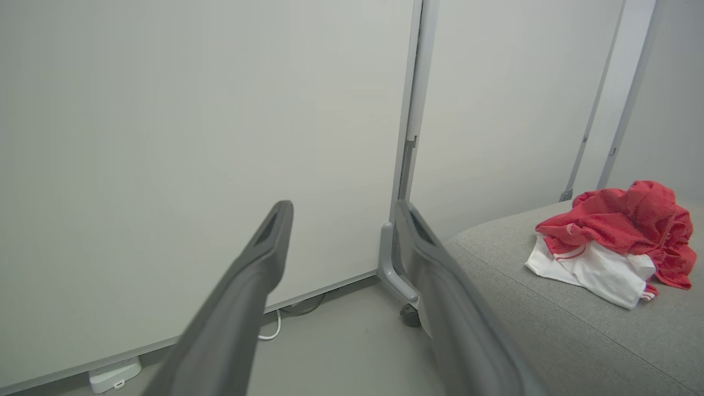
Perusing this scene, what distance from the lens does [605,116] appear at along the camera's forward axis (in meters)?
1.236

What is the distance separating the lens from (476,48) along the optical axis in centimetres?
77.4

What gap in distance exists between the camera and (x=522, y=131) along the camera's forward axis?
3.394ft

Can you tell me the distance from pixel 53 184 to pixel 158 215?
16.0 cm

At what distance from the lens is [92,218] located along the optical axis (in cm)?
45.6

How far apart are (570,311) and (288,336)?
632mm

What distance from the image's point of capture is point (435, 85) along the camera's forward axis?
0.748 m

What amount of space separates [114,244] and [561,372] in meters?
0.762

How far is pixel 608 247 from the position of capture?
38.6 cm

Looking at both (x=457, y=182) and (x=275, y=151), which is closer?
(x=275, y=151)

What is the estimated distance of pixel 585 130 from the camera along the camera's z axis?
1.305m

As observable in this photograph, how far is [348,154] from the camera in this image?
68.2cm

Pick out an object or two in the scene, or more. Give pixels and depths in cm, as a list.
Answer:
- clothing [615,241]: 38.2 cm
- seat [549,319]: 38.5 cm
- pale wall panel [164,138]: 47.5 cm

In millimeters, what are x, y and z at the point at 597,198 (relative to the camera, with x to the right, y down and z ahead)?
(415, 14, 444)

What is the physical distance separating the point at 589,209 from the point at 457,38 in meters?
0.541

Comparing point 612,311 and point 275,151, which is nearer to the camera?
point 612,311

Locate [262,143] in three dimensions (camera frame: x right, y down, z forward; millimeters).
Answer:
(-188, -97, 565)

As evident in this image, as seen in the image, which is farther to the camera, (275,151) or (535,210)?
(535,210)
